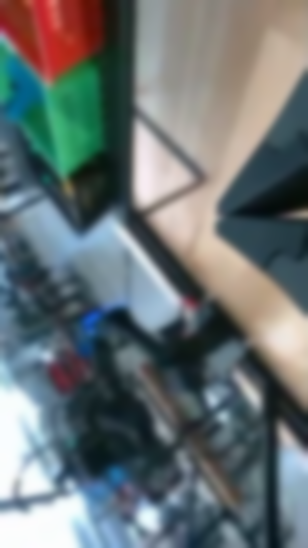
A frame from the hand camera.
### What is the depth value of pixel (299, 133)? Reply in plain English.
The camera depth at pixel (299, 133) is 0.059 m.

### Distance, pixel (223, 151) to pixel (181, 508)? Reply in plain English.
The distance of pixel (223, 151) from pixel (181, 508) is about 2.238 m.

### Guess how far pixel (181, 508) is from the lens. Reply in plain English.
The camera sees pixel (181, 508) at a depth of 2.153 m.

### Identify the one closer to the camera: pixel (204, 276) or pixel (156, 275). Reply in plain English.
For pixel (204, 276) versus pixel (156, 275), closer to the camera is pixel (204, 276).

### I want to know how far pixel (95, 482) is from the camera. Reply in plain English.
The distance from the camera to pixel (95, 482) is 0.513 m.

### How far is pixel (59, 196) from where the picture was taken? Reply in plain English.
The camera sees pixel (59, 196) at a depth of 0.499 m.

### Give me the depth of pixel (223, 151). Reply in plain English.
Pixel (223, 151) is at a depth of 0.451 m.

